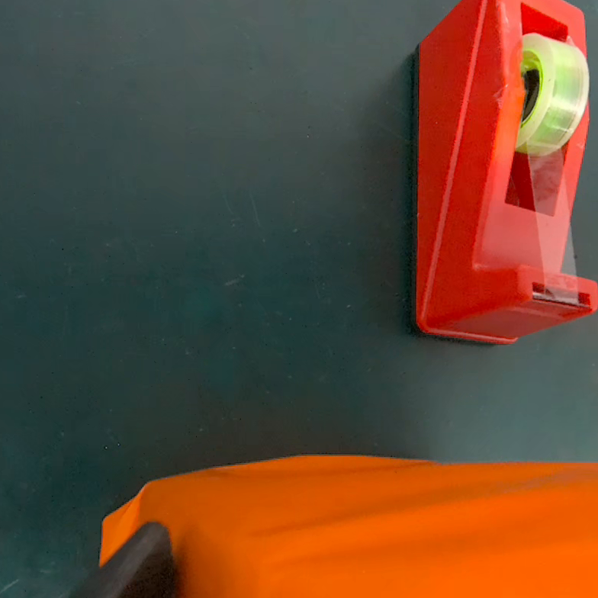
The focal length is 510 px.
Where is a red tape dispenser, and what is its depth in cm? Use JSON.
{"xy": [496, 179], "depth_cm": 21.7}
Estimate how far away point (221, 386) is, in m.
0.200
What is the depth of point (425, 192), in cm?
25.1
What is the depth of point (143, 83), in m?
0.211
